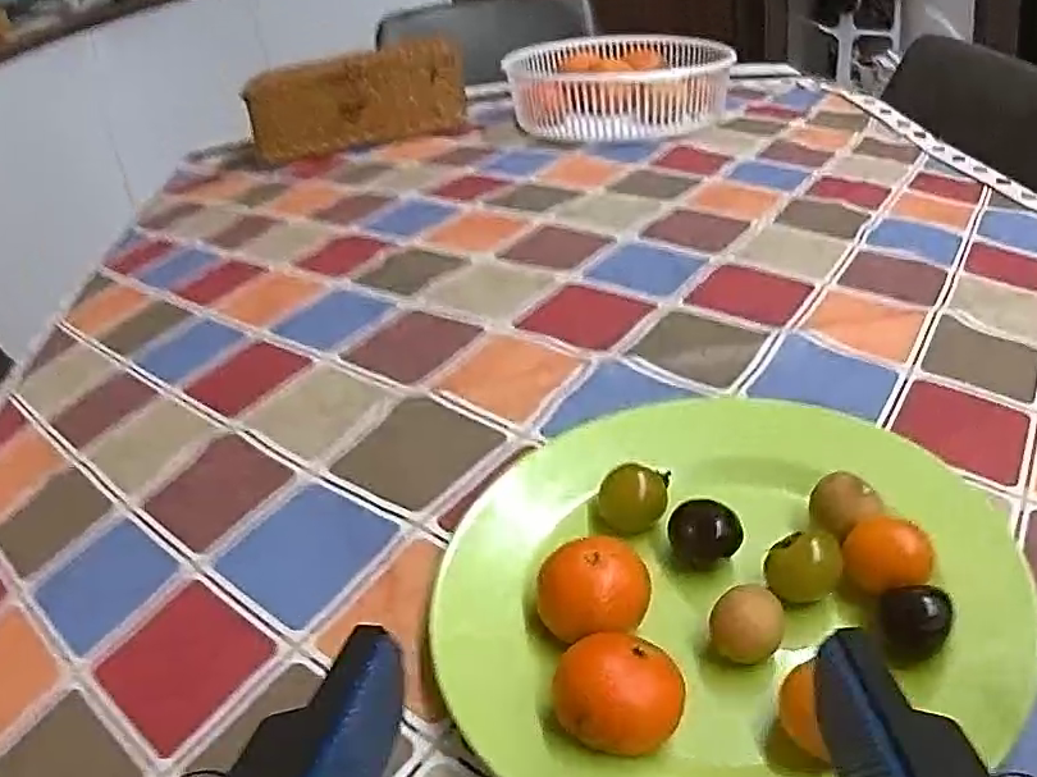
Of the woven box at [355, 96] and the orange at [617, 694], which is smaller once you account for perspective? The orange
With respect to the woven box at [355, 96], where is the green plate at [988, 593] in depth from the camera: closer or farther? Closer
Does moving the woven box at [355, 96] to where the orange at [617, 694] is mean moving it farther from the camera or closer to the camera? Closer
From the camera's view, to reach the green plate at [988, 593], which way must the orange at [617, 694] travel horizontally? Right
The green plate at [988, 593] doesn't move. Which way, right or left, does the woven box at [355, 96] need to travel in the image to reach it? Right
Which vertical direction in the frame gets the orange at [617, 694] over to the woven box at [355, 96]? Up
